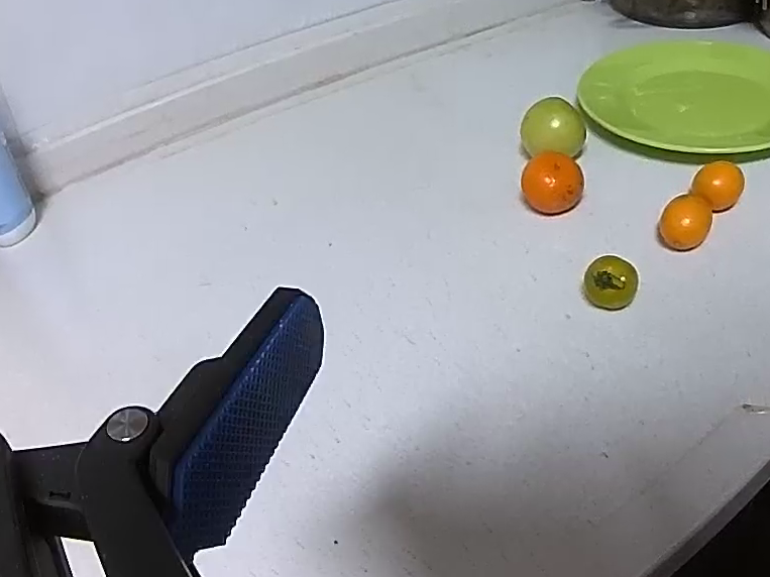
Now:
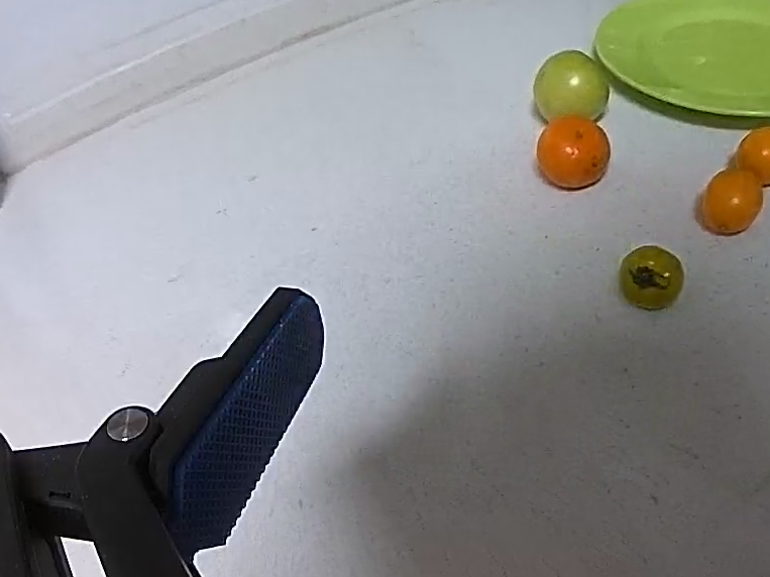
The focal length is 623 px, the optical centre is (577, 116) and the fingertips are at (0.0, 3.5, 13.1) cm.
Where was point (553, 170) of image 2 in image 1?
[534, 198]
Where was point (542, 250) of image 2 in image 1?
[523, 261]
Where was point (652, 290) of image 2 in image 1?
[610, 291]
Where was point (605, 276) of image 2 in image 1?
[574, 282]
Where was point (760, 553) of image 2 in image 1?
[694, 501]
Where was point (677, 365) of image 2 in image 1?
[631, 352]
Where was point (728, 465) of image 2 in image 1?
[669, 430]
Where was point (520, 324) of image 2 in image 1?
[500, 319]
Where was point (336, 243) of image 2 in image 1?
[343, 256]
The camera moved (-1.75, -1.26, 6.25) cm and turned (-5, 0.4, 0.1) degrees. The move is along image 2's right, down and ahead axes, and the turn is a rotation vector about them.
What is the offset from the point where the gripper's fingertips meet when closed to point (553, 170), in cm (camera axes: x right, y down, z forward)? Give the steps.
Same point in image 1: (534, 198)
Lens distortion: small
Without the rotation = (534, 198) rotated by (5, -0.4, -0.1) degrees = (530, 143)
Disparity in y = 143 - 170 = -27 px
Pixels from centre = 143 - 116 = 27 px
Depth = (focal length * move down - pixels from centre * move ahead) / disparity = (623 * (-1.26) - 27 * 6.25) / (-27) = (-784.98 - 168.75) / (-27) = -953.73 / (-27) = 35.3 cm
Right of the camera = (x - centre x) * depth / focal length = (553 - 577) * 35.3 / 623 = -1.4 cm
Down from the camera = (y - centre y) * depth / focal length = (170 - 116) * 35.3 / 623 = 3.1 cm
From the fingertips = (right, down, depth) - fingertips = (-1.4, 3.1, 35.3) - (0.0, 3.5, 13.1) = (-1.4, -0.4, 22.2) cm
Between the fingers? no
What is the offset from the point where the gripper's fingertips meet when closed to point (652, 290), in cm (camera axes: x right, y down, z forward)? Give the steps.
Same point in image 1: (610, 291)
Lens distortion: small
Without the rotation = (610, 291) rotated by (5, -0.4, -0.1) degrees = (605, 234)
Disparity in y = 234 - 290 = -56 px
Pixels from centre = 234 - 116 = 118 px
Depth = (focal length * move down - pixels from centre * move ahead) / disparity = (623 * (-1.26) - 118 * 6.25) / (-56) = (-784.98 - 737.5) / (-56) = -1522.48 / (-56) = 27.2 cm
Right of the camera ≈ 3.3 cm
Down from the camera ≈ 7.8 cm
From the fingertips = (right, down, depth) - fingertips = (3.3, 7.8, 27.2) - (0.0, 3.5, 13.1) = (3.3, 4.3, 14.1) cm
Between the fingers? no
